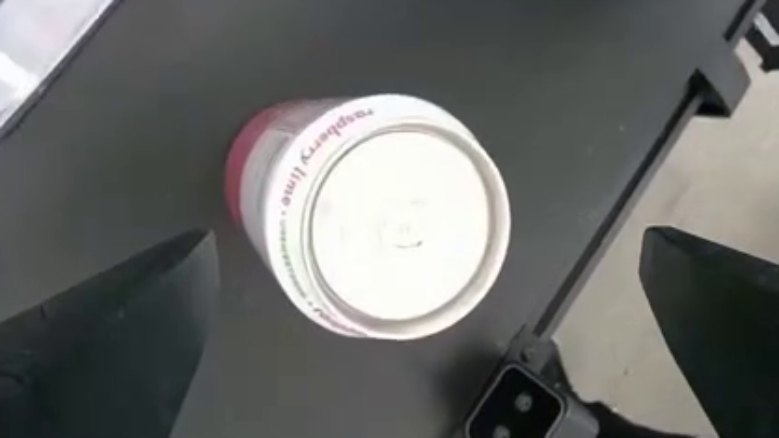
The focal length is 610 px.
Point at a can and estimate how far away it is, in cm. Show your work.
Location: (364, 183)
Endpoints: (368, 97), (368, 336)
Size in pixels = 336 - 97 = 239 px
Physical size: about 5.8 cm
Depth = focal length * physical size / size in pixels = 610 * 5.8 / 239 = 14.8 cm
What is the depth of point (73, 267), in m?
0.23
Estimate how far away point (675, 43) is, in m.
0.32
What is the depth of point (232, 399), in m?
0.25
